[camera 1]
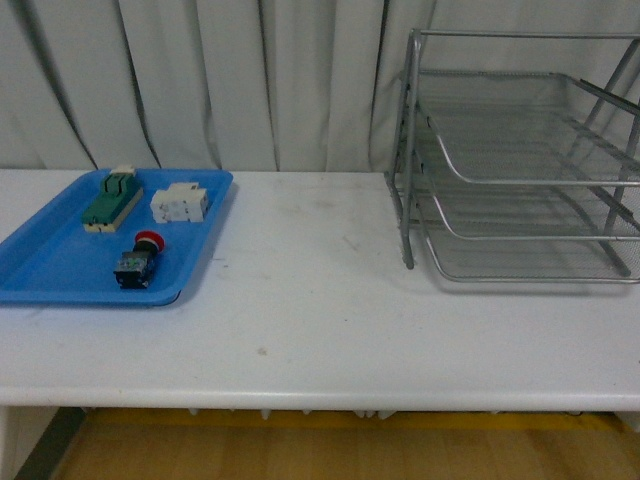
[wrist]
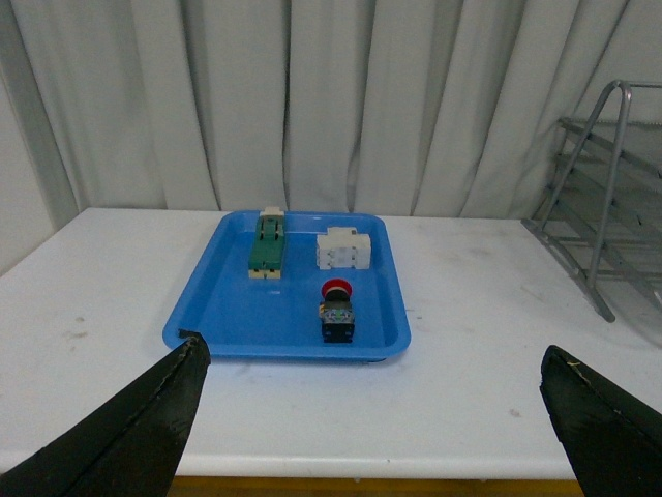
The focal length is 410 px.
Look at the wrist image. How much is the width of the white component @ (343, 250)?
73 millimetres
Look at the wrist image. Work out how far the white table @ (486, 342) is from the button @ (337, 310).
179 millimetres
